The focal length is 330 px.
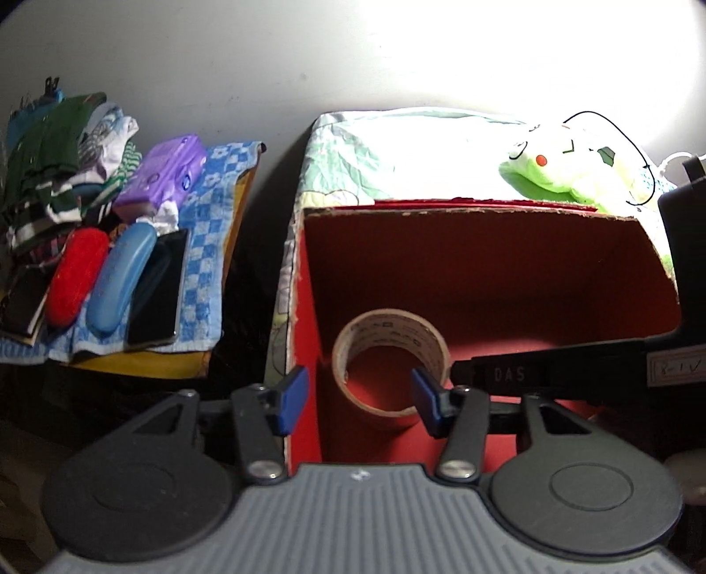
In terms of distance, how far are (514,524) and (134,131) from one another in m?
0.691

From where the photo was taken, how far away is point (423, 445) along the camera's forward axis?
24.3cm

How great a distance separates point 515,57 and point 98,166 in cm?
72.0

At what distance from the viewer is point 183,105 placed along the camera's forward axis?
0.494 meters

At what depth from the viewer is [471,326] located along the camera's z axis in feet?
0.985

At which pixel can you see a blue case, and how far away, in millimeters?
[122, 283], 316 millimeters

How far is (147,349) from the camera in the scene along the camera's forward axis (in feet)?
1.007

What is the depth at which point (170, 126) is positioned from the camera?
525 millimetres

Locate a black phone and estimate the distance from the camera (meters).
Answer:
(159, 292), 0.340 meters

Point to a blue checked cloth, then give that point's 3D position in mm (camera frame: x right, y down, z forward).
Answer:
(208, 247), at (-198, -58, 380)

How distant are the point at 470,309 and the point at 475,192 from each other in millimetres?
186

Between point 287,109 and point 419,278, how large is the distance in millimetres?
464

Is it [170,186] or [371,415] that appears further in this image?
[170,186]

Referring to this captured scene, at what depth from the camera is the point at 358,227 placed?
219 mm

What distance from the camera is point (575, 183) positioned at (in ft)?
1.186

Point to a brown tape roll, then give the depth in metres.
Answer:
(391, 367), 0.277 metres

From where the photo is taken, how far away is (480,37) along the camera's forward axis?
41.0 centimetres

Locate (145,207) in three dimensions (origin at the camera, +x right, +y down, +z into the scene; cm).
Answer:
(-30.0, -11.8, 36.7)

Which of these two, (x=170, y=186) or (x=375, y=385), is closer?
(x=375, y=385)

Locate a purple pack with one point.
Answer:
(163, 177)

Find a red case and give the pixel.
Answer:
(77, 278)

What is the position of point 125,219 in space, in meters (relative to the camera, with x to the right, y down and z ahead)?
(-0.356, -0.112, 0.387)
